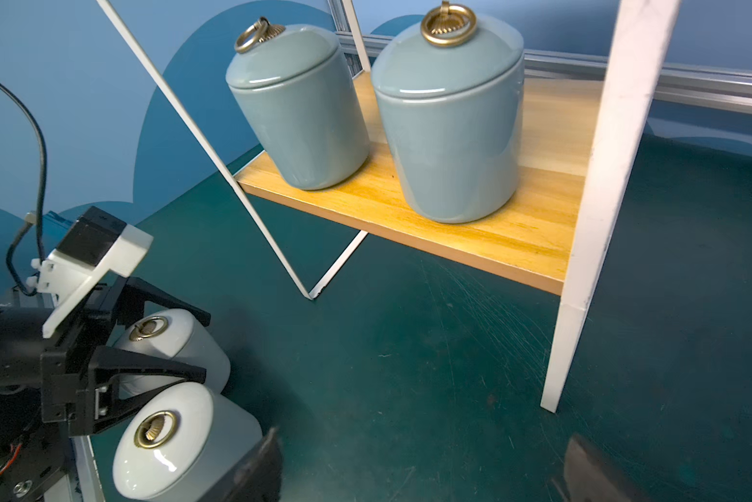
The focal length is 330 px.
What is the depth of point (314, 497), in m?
0.28
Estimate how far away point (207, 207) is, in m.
0.59
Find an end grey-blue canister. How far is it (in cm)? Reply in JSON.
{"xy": [288, 77], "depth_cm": 19.5}
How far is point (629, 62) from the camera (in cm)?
8.7
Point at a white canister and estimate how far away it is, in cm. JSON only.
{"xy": [188, 437], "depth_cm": 23.8}
